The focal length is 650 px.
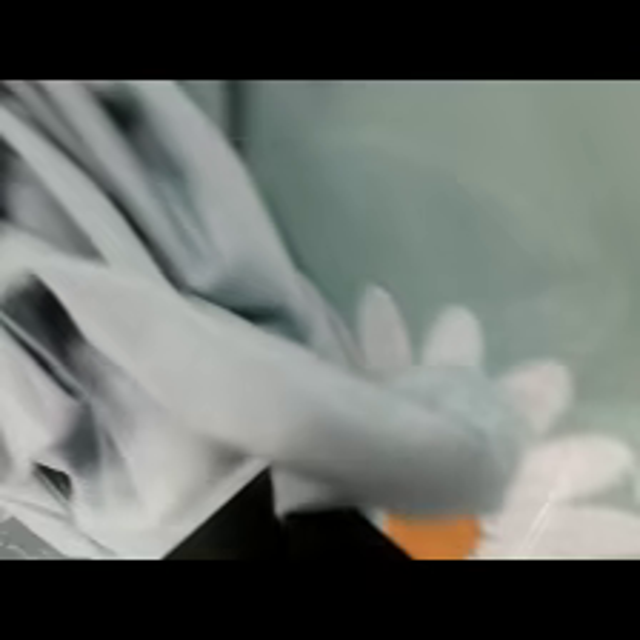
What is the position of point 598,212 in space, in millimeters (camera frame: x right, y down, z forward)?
(63, -28, 129)

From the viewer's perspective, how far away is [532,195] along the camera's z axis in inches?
5.29

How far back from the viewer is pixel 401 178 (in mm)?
152

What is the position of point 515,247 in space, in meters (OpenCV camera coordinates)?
(0.052, -0.024, 0.142)

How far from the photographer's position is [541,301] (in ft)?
0.47

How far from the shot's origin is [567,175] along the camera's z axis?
0.13 m

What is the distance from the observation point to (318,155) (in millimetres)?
164

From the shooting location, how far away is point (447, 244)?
15.2cm

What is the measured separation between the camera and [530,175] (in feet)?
0.43

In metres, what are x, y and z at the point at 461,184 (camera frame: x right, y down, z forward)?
(0.040, -0.037, 0.143)

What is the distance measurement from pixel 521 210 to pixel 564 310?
0.02m

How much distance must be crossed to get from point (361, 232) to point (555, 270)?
48mm

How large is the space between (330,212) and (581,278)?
0.06 metres

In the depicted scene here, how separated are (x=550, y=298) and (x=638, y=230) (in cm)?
2.3

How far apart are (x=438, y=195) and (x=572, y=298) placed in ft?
0.12

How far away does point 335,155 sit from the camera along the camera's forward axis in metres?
0.16

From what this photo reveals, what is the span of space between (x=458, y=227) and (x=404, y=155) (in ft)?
0.07

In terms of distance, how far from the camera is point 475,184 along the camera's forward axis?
14.1cm
